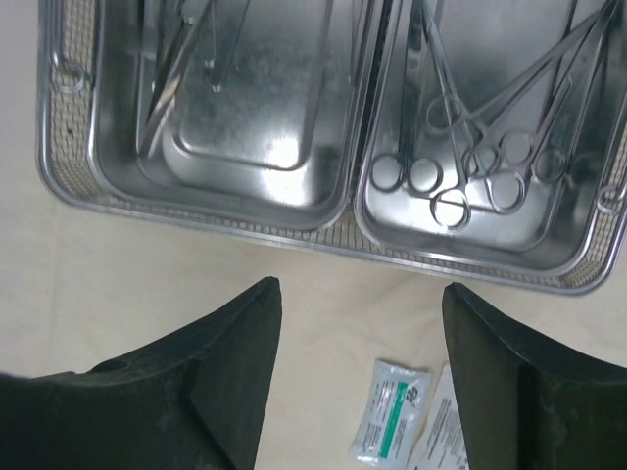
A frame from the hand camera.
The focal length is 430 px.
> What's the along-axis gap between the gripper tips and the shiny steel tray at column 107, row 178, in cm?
Roughly 10.9 cm.
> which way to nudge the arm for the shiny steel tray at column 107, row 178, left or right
Looks like left.
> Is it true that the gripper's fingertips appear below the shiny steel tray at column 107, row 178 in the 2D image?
Yes.
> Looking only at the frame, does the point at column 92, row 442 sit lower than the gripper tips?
Yes.
